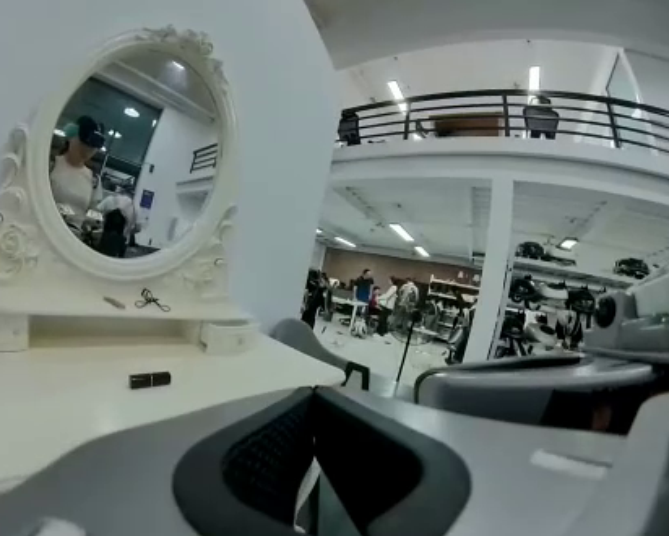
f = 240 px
### please estimate depth for the surface at (322, 130)
Tell me briefly.
1.12 m or so.

### Please tell me the depth of the surface at (406, 249) as seen from the camera. Tell me briefly.
It's about 4.91 m away.

### Okay, how far behind the surface at (288, 41) does the surface at (379, 88) sit? Tell me briefly.
2.58 m, approximately.

### Between the surface at (247, 65) and the surface at (447, 60), what's closest to the camera? Tell me briefly.
The surface at (247, 65) is closer to the camera.

### Can you measure the surface at (322, 130) to the surface at (379, 88)? Tell me briefly.
Estimated: 3.22 m.

### Could you work out the distance between the surface at (447, 60) and the surface at (247, 65)? Tell me briefly.
It's about 3.52 m.

### Could you tell me how far apart the surface at (346, 198) and the surface at (288, 41) really are? Tell me briefly.
I'd say 3.26 m.

